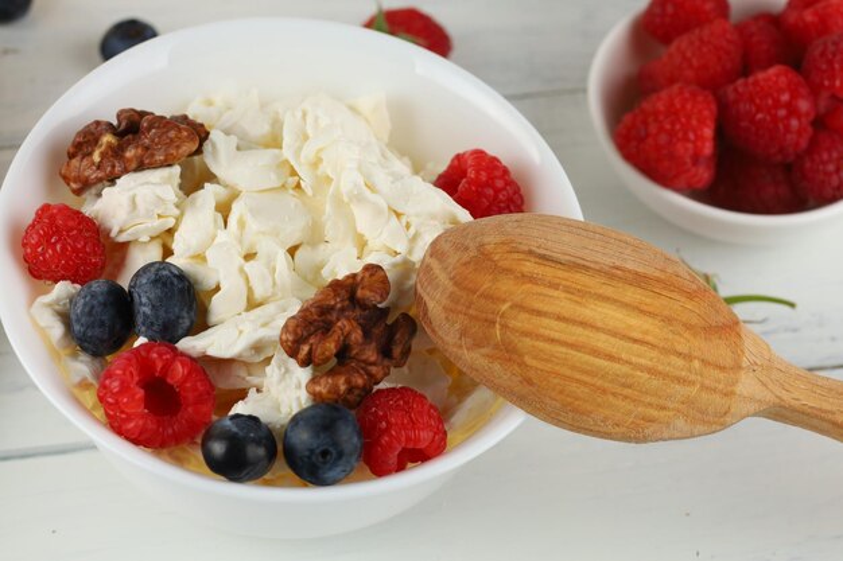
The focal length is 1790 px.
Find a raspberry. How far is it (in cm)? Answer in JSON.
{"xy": [156, 396], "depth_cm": 32.7}
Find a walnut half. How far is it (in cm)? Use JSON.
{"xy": [129, 147], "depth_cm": 34.9}
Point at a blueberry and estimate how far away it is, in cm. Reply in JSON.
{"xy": [162, 302], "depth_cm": 33.0}
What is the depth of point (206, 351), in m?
0.333
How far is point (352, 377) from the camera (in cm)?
32.5
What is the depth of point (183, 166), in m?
0.362
